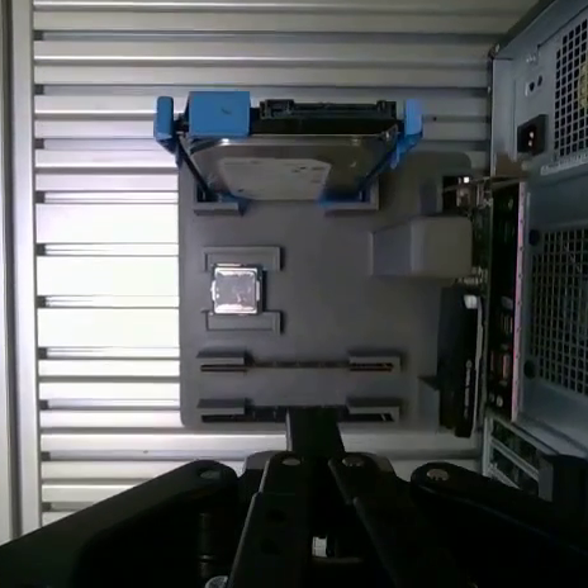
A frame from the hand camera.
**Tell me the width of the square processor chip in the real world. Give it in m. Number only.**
0.034

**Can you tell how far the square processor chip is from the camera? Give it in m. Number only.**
0.360

